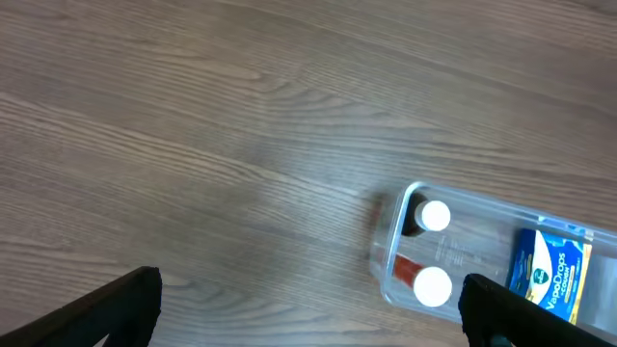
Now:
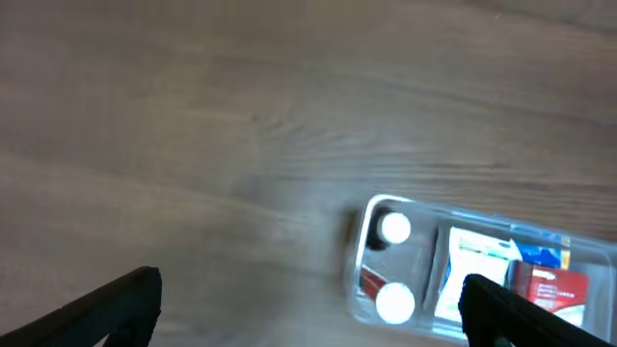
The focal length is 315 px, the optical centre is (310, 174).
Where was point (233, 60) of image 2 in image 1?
[246, 13]
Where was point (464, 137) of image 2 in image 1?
[474, 117]
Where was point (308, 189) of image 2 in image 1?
[312, 155]
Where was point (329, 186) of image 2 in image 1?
[334, 154]
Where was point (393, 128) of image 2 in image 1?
[404, 101]
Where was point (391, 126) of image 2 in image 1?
[403, 99]
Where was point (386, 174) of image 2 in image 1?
[392, 148]
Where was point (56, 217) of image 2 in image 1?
[52, 160]
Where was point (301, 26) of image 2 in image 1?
out of view
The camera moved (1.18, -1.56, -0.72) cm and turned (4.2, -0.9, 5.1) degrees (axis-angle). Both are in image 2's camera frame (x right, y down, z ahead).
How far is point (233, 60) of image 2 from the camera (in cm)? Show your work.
Match in image 1: (246, 13)
Lens distortion: small
With the camera's turn undone = (246, 13) rotated by (-4.2, 0.9, -5.1) degrees = (241, 47)
Disparity in y = 47 - 60 = -13 px
Pixels from centre = 47 - 174 = -127 px
Depth = (focal length * move down - pixels from centre * move ahead) / disparity = (315 * (-1.56) - (-127) * (-0.72)) / (-13) = (-491.4 - 91.44) / (-13) = -582.84 / (-13) = 44.8 cm
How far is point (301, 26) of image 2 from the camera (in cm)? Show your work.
Match in image 1: out of view, so can't triangulate
Depth by eye ~ 46.9 cm
